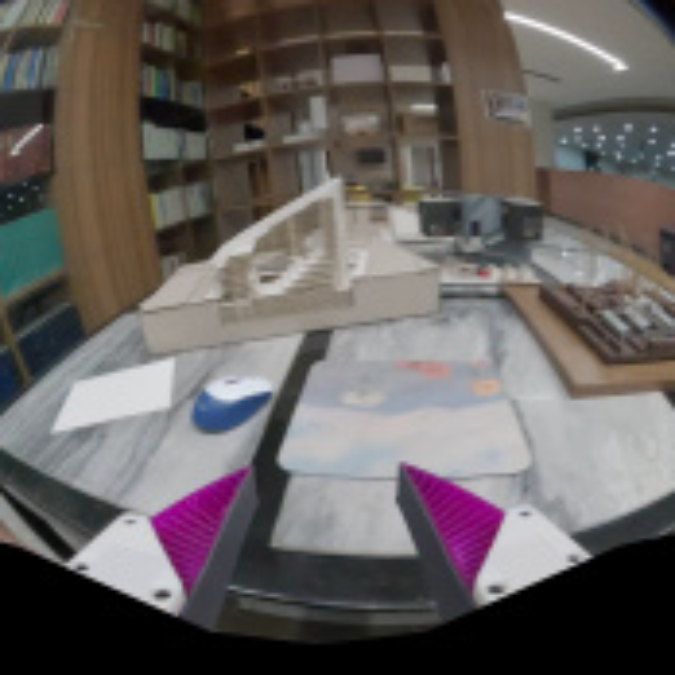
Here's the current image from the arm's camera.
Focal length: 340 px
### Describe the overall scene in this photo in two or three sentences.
A marbled grey tabletop holds several items, including a pale architectural model, a patterned mat and a computer mouse. Tall wooden shelves filled with books and other objects stand behind it. Two gripper fingers with magenta ribbed inner surfaces reach in from the bottom of the view.

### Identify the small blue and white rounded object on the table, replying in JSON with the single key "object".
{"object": "computer mouse"}

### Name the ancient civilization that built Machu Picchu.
Machu Picchu was built by the Inca civilization.

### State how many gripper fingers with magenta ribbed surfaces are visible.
There are two gripper fingers with magenta ribbed surfaces.

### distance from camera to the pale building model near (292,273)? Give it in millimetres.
590mm

